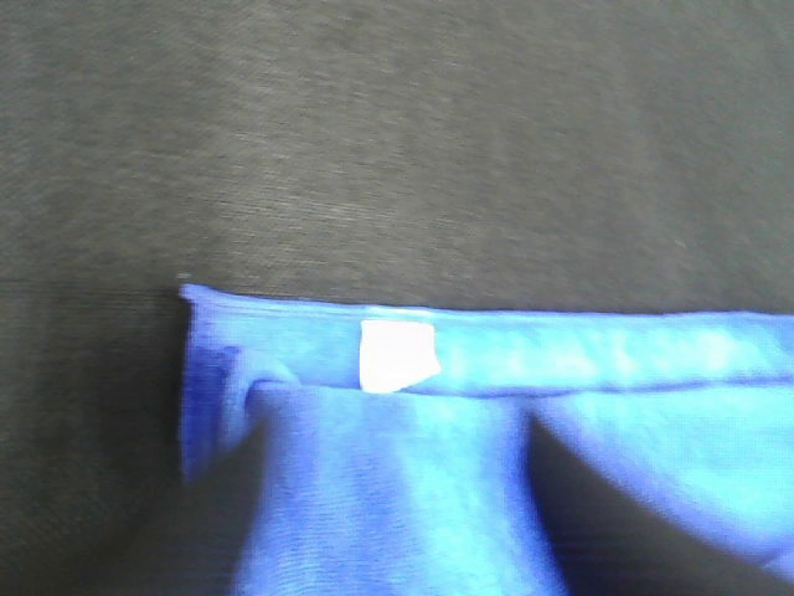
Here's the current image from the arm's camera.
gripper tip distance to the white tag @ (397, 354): 0.082 m
